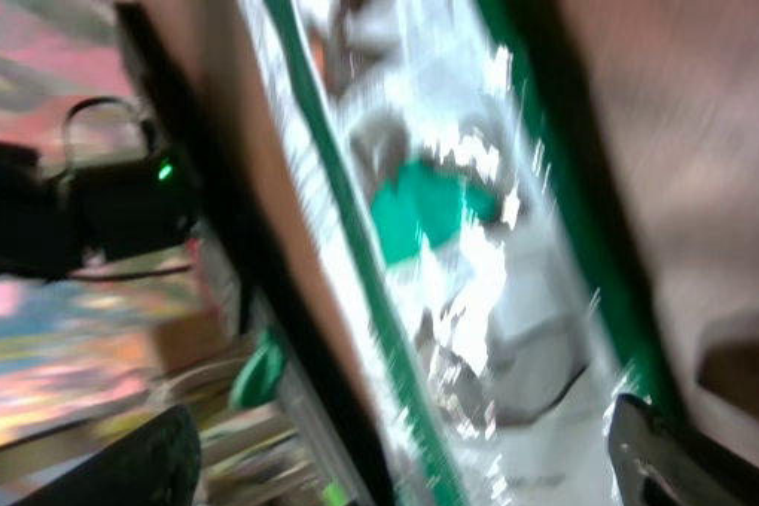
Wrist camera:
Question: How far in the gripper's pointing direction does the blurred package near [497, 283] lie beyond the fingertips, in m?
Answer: 0.026 m

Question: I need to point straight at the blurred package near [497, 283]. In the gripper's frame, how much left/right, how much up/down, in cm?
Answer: 2.3 cm to the right and 2.2 cm up

